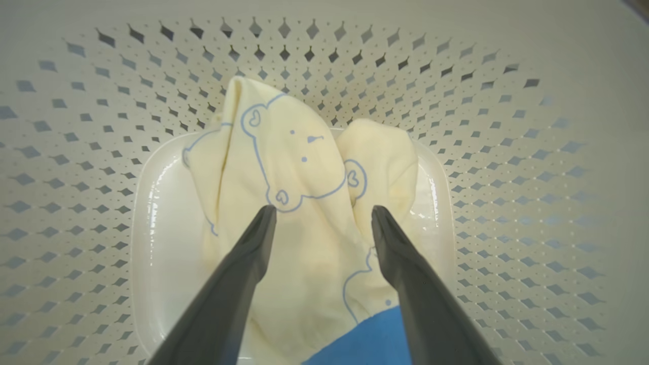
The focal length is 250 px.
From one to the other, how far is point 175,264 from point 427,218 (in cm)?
18.8

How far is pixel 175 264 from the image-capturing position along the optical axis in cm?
17.3

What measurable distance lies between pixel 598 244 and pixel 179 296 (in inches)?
9.53

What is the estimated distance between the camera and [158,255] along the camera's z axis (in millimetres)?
175

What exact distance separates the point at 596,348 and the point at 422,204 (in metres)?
0.116

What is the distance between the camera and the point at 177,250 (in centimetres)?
17.2

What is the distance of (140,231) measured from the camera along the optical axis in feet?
0.571

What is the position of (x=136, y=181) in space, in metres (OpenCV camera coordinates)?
(-0.127, 0.004, 0.167)

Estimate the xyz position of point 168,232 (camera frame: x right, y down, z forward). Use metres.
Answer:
(-0.109, 0.040, 0.173)

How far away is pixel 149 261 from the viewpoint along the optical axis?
0.175 metres

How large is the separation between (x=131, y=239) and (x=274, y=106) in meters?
0.143

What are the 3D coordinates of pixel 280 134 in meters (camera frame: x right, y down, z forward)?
(-0.023, -0.022, 0.132)

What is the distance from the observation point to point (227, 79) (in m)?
0.130

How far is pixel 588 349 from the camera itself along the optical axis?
0.105 metres

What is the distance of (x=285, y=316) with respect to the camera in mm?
132

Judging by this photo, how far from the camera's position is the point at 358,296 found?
0.132m

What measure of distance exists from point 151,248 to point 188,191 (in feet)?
0.173

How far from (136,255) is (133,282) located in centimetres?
1.9
